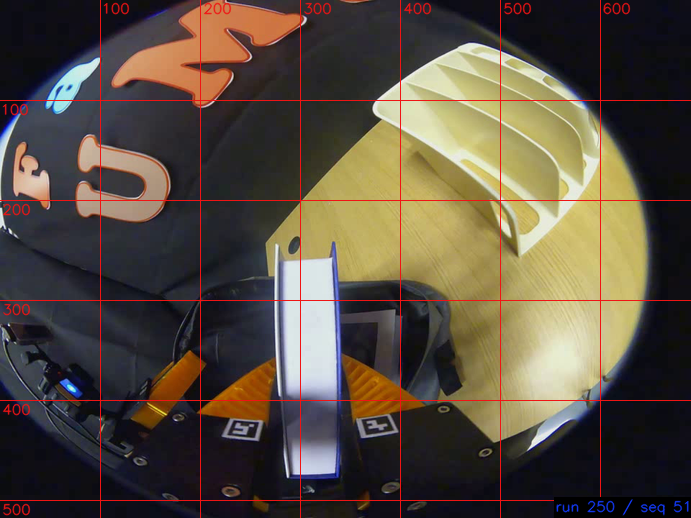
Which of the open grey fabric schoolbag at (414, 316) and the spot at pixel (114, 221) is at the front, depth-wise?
The open grey fabric schoolbag at (414, 316)
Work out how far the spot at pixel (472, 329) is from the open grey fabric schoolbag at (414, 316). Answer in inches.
3.4 inches
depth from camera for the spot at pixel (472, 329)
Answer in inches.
10.3 inches
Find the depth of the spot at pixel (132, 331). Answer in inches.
19.6 inches
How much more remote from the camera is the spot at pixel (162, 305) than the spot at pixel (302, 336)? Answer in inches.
22.3 inches
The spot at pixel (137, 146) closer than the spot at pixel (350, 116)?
Yes
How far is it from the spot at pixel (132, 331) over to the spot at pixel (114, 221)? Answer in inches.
17.1 inches
